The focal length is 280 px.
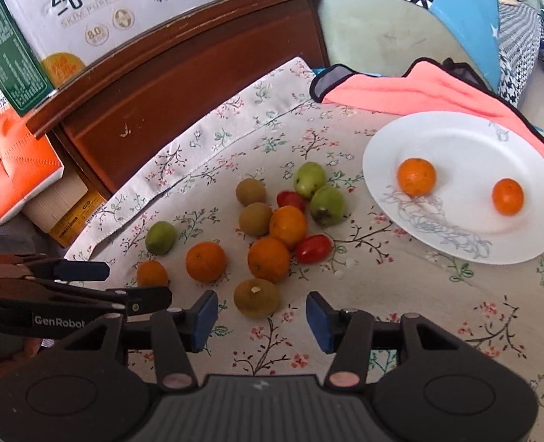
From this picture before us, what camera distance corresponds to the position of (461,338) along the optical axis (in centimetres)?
14.0

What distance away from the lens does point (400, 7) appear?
0.978 feet

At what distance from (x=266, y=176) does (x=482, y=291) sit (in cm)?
22.7

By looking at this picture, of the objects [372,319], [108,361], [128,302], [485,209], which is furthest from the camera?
[485,209]

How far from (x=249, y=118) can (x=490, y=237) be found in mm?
328

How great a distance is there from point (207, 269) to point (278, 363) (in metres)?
0.090

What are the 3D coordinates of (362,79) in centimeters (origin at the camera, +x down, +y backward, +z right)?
(-17.9, -31.7, 11.6)

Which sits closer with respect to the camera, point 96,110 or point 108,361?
point 108,361

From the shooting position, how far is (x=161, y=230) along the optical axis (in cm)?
25.7

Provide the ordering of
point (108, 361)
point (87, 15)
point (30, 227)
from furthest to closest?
point (30, 227) > point (87, 15) > point (108, 361)

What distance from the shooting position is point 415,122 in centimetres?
27.4

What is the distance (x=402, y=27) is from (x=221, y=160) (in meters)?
0.345

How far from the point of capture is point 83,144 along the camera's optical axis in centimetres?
28.9

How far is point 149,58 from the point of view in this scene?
0.915ft

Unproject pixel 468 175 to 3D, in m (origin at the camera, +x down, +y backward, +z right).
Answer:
(-0.044, -0.217, 0.184)

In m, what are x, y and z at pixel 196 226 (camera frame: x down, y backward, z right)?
(0.005, -0.274, -0.075)

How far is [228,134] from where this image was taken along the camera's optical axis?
373mm

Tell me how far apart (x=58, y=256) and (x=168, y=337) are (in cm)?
53.0

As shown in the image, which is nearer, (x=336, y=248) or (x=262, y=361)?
(x=262, y=361)

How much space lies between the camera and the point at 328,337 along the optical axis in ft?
0.294

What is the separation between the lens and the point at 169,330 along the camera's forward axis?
0.249 ft

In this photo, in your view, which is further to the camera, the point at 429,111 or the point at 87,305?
the point at 429,111

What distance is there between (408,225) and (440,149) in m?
0.121
